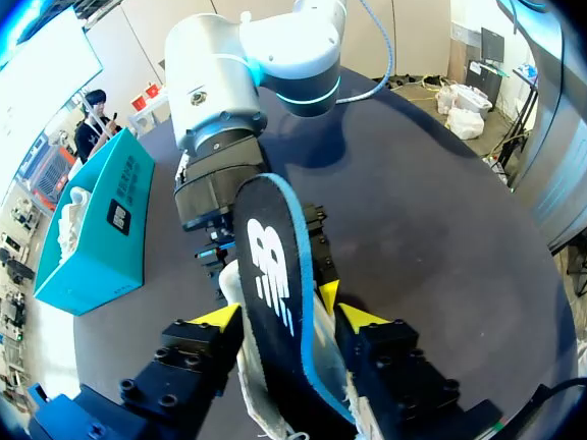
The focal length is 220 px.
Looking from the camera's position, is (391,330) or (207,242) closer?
(391,330)

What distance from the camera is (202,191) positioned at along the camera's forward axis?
0.437ft

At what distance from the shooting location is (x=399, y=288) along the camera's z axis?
8.41 inches

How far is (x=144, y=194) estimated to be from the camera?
0.392 m

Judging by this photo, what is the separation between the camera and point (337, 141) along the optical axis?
360mm

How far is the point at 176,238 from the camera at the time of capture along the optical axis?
0.322m

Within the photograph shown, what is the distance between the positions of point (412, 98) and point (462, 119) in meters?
0.660

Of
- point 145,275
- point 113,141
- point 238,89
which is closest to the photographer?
point 238,89

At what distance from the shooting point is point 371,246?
0.248 m

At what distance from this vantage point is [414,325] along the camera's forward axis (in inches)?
7.38

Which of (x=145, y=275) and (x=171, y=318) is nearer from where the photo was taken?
(x=171, y=318)

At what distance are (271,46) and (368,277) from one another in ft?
0.895

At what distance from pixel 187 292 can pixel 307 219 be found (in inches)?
8.23

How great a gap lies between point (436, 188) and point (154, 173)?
60.2 centimetres

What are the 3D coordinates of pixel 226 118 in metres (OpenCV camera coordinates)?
(-0.057, -0.087, 0.164)

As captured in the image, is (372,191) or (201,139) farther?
(372,191)

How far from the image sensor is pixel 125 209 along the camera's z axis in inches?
12.25

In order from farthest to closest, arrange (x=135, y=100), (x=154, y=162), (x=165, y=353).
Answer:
(x=135, y=100) → (x=154, y=162) → (x=165, y=353)

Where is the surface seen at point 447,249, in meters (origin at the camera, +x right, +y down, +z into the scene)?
(0.195, 0.036, 0.220)

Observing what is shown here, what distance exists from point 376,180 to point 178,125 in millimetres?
265

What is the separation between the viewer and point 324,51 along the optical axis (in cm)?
16.7

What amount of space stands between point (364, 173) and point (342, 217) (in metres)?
0.085

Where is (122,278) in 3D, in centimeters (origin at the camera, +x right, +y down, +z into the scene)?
(-27.1, 9.2, 25.4)
